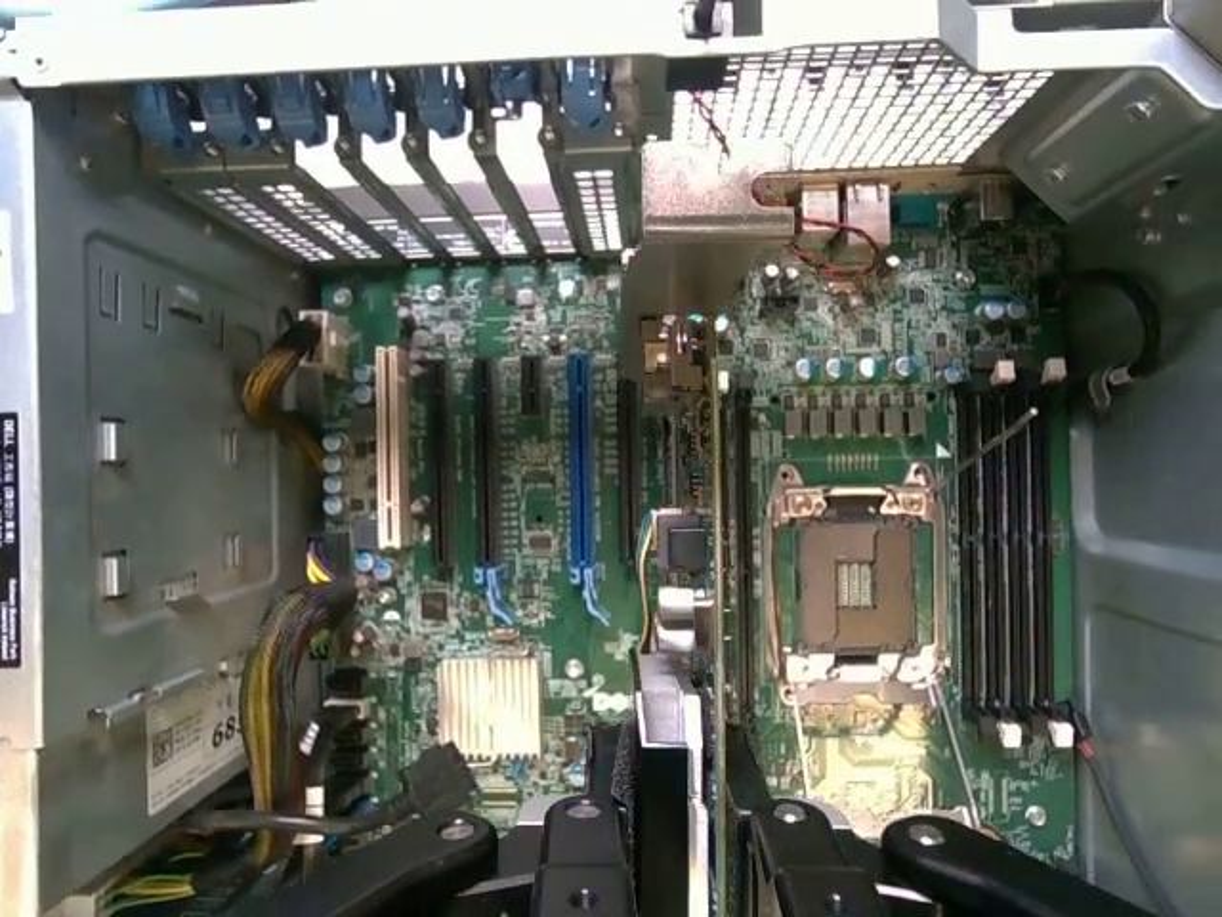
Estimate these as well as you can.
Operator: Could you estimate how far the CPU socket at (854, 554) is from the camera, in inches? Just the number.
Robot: 12.5
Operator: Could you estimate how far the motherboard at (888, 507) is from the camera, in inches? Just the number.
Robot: 12.6
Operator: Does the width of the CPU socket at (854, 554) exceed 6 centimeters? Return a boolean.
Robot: true
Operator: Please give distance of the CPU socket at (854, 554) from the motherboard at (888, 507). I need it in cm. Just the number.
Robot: 2.5
